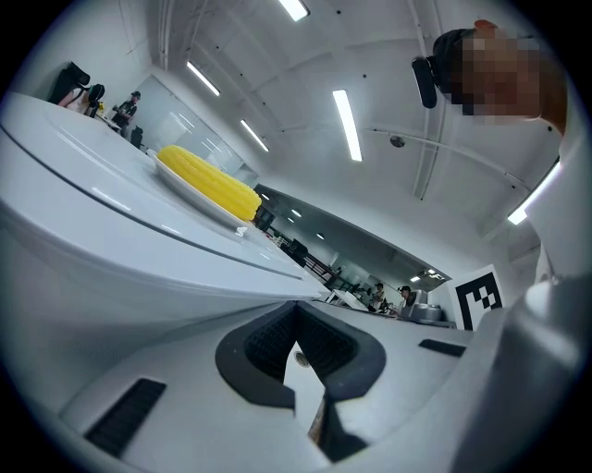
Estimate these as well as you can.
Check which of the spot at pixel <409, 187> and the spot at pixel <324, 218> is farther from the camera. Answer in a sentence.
Of the spot at pixel <409, 187> and the spot at pixel <324, 218>, the camera is farther from the spot at pixel <324, 218>.
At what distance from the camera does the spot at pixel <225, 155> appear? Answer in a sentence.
The distance from the camera to the spot at pixel <225, 155> comes out to 4.17 m.
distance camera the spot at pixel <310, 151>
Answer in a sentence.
Relative to the camera, the spot at pixel <310, 151> sits at a depth of 3.93 m.
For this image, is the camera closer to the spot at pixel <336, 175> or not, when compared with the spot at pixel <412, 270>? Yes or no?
Yes.
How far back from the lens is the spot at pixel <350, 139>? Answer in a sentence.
From the viewpoint of this photo, the spot at pixel <350, 139> is 1.82 m away.
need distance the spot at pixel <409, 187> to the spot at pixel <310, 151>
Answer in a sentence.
The spot at pixel <409, 187> and the spot at pixel <310, 151> sit about 2.95 m from each other.
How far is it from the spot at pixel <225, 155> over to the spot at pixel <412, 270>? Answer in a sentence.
The segment joining the spot at pixel <225, 155> and the spot at pixel <412, 270> has a length of 8.00 m.
